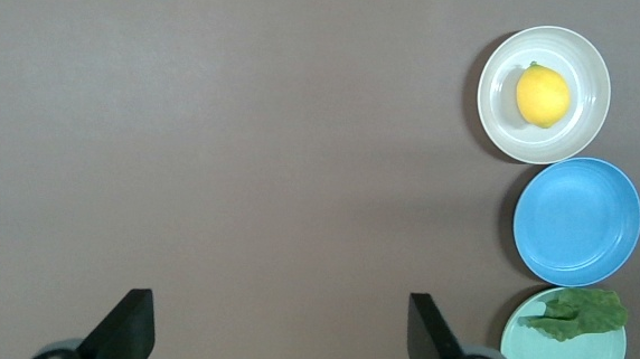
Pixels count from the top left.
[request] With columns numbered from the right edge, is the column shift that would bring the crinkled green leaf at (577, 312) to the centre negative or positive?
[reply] Positive
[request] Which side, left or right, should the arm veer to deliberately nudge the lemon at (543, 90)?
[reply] Right
